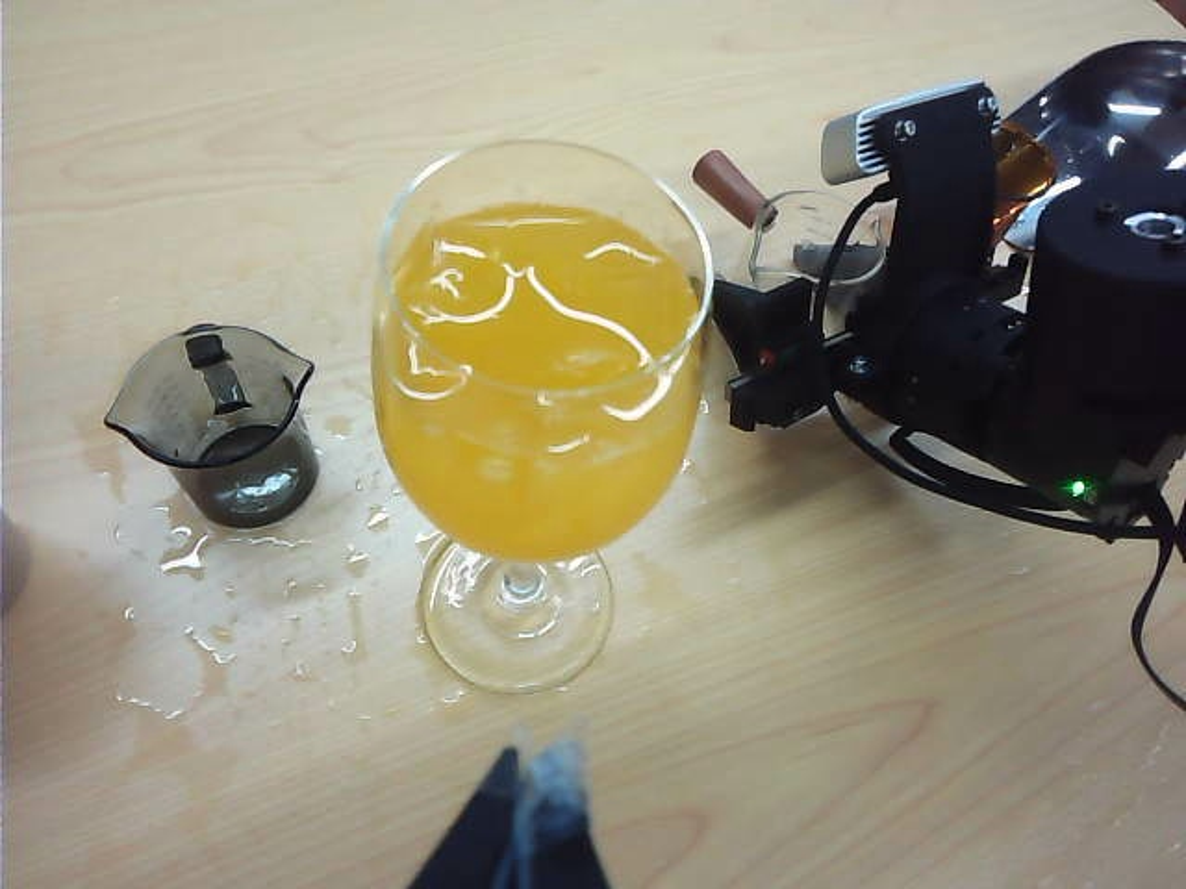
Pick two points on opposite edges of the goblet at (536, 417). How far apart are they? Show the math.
Real span ≈ 7.1 cm
Opposite edges: (374, 402), (691, 433)
Apparent span = √((691 - 374)² + (433 - 402)²) = 319 px
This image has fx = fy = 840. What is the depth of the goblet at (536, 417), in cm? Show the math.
Distance = focal length · real span / apparent span = 840 · 7.1 / 319 = 18.7 cm
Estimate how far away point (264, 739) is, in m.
0.298
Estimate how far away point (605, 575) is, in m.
0.343
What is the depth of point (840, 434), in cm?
39.3
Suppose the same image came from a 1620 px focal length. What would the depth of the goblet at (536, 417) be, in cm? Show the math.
Distance = focal length · real span / apparent span = 1620 · 7.1 / 319 = 36.1 cm
